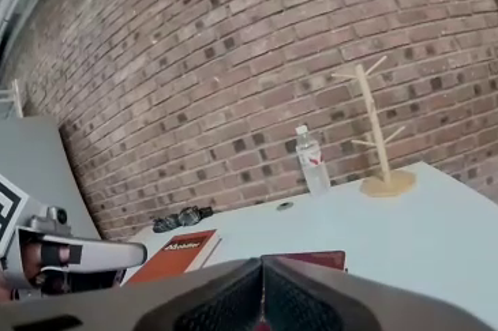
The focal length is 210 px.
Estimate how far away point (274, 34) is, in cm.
62.3
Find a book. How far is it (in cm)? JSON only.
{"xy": [187, 251], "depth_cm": 48.7}
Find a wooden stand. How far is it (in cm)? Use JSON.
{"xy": [390, 184], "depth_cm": 50.5}
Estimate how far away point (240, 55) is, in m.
0.662
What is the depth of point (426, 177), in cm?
47.9
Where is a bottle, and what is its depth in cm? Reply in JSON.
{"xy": [309, 150], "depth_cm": 59.8}
